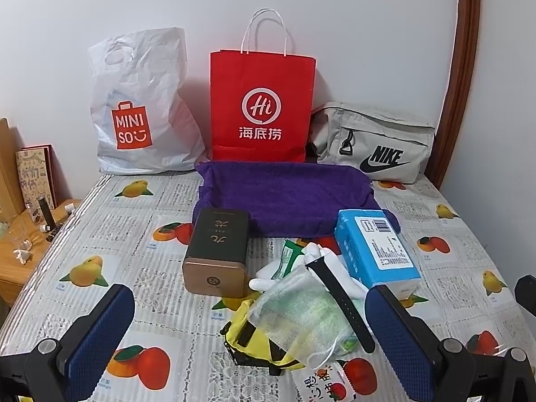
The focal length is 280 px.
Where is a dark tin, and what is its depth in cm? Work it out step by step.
Pixel: (217, 251)
Endpoints: (186, 250), (246, 254)
Apparent size = √((246 − 186)² + (254 − 250)²) = 60 px
Physical size ≈ 7.8 cm
Distance = focal length × physical size ÷ apparent size = 280 × 7.8 ÷ 60 = 36.4 cm
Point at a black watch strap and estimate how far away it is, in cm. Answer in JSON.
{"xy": [343, 302], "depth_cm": 29.5}
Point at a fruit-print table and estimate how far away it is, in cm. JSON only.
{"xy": [174, 385], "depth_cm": 25.2}
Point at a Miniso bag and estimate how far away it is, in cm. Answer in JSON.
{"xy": [138, 111], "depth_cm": 49.3}
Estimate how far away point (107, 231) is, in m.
0.451
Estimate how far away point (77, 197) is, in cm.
82.7
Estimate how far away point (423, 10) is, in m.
0.521
